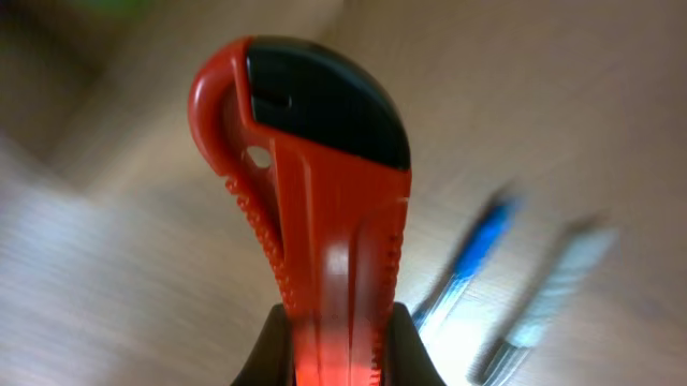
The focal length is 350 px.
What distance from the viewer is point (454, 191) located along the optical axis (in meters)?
0.212

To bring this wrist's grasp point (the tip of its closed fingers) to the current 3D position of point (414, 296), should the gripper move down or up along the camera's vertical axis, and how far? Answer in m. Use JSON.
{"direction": "down", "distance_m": 0.035}

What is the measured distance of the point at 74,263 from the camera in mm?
245

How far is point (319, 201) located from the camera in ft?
0.213

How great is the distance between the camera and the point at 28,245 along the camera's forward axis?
0.244m

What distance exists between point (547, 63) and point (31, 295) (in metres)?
0.379

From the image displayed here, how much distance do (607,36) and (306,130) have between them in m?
0.206

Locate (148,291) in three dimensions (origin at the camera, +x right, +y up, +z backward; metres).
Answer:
(-0.136, -0.071, -0.246)

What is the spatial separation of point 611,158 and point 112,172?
307 millimetres

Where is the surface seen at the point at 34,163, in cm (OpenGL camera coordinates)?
(-20.2, 1.9, -22.8)

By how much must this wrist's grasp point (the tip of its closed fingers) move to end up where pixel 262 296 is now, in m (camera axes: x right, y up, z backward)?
(-0.054, -0.038, -0.146)

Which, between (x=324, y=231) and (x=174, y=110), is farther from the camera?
(x=174, y=110)

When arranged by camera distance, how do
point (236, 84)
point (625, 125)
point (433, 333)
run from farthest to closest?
point (433, 333) > point (625, 125) > point (236, 84)

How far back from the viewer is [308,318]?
7.4 centimetres

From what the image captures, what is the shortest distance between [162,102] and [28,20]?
9.0cm

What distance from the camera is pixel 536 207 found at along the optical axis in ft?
0.690

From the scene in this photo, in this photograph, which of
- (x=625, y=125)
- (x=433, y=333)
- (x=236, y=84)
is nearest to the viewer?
(x=236, y=84)

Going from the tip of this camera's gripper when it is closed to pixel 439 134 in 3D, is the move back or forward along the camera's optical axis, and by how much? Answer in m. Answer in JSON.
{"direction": "forward", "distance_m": 0.109}

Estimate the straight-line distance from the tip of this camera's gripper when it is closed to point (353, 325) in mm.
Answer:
22

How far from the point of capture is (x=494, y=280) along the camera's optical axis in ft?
0.735

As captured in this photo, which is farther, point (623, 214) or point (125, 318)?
point (125, 318)

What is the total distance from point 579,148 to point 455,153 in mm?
70

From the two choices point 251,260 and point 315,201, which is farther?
point 251,260

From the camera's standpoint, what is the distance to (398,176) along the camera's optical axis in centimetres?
6.5

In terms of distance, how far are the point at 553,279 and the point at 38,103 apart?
34.5cm

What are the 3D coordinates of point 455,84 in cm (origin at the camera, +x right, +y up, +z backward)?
(6.5, 6.1, -19.7)

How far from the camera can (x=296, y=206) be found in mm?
66
